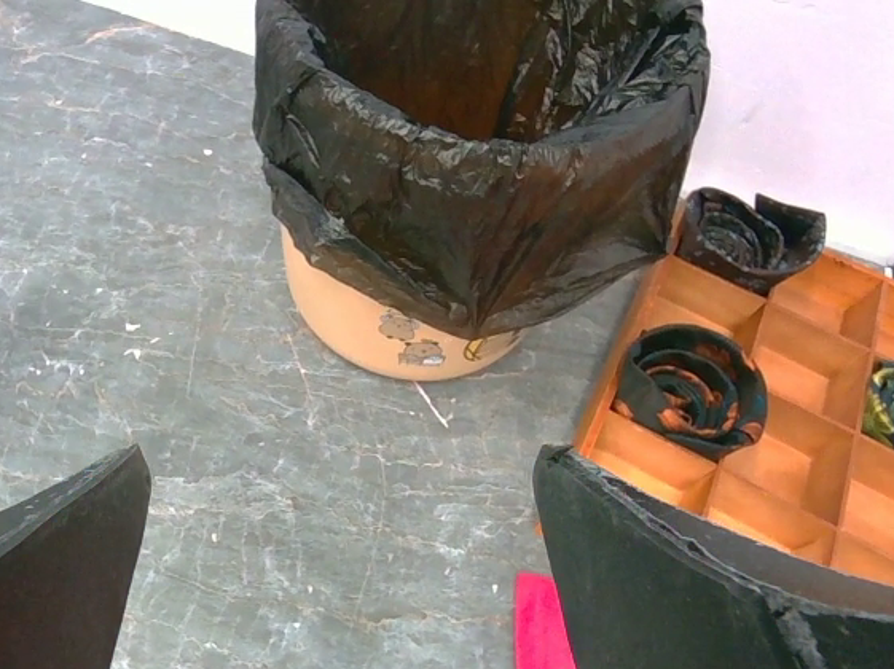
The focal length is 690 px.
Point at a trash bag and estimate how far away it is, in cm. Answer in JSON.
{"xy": [472, 209], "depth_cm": 32.7}
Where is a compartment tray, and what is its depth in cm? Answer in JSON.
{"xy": [824, 301], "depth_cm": 59.9}
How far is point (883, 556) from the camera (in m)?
0.45
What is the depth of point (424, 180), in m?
0.32
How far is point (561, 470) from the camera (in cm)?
13.5
